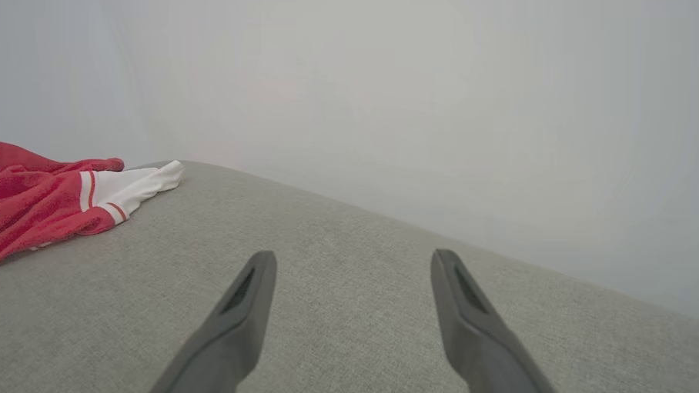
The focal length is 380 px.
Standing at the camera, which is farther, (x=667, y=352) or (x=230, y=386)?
(x=667, y=352)

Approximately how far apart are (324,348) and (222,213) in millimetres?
213

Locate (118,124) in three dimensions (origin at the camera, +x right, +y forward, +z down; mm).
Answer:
(-562, 915, -175)

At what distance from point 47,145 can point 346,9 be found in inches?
29.37

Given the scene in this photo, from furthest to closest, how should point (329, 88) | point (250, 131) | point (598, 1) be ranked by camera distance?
1. point (250, 131)
2. point (329, 88)
3. point (598, 1)

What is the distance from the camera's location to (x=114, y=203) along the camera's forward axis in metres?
0.404

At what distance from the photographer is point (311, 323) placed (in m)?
0.270

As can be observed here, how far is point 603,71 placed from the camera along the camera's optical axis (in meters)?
0.359

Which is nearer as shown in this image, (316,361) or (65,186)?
(316,361)

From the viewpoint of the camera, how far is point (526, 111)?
41.2cm

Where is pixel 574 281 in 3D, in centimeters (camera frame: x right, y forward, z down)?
(19.3, 32.7, 7.3)

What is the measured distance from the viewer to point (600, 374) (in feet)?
0.774

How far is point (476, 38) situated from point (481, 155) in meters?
0.134

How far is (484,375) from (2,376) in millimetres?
315

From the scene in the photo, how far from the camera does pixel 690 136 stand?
1.132 ft

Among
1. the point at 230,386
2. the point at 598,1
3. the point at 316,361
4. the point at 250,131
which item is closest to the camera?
the point at 230,386

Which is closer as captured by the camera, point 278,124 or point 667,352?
point 667,352

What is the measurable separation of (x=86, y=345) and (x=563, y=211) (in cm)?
47.1

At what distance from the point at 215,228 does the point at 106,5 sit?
67.8cm

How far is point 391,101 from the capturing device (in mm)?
494

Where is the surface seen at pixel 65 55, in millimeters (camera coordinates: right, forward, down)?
(-604, 788, -300)

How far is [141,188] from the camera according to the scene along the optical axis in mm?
439

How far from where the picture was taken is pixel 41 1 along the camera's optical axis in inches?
28.47
